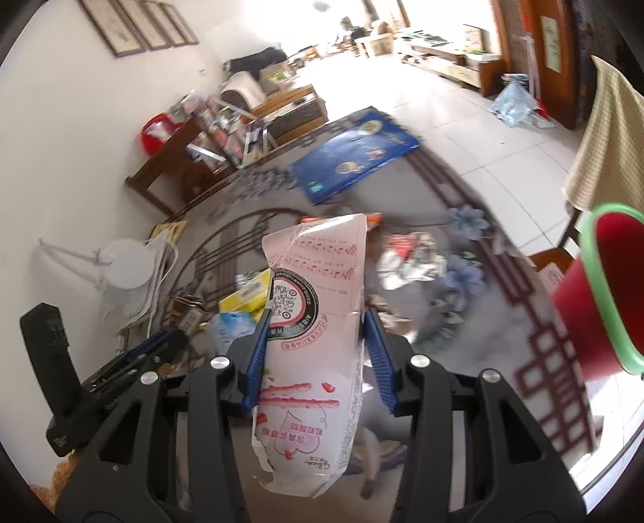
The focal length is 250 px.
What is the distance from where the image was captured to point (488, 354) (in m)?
0.21

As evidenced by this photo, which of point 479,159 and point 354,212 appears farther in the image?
point 479,159

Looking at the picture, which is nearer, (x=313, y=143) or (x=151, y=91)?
(x=313, y=143)

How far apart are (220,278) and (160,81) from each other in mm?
1567

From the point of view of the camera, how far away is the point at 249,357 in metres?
0.08

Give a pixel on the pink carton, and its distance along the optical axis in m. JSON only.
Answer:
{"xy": [318, 305], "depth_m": 0.110}

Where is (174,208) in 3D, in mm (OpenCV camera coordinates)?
(-603, -179, 887)

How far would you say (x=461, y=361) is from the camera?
22.1 centimetres

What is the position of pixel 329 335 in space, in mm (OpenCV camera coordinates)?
(4, 35, 101)

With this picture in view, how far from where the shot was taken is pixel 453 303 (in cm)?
26.1

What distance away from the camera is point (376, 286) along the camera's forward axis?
12.50 inches

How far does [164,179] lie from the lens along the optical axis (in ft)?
2.95

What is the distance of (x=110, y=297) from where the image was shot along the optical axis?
1.578ft

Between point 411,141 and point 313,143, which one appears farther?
point 313,143

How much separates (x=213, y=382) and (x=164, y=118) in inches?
52.82

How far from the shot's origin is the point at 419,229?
1.105 ft

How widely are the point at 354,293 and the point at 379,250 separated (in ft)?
0.80

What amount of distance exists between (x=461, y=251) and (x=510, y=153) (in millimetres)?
1551
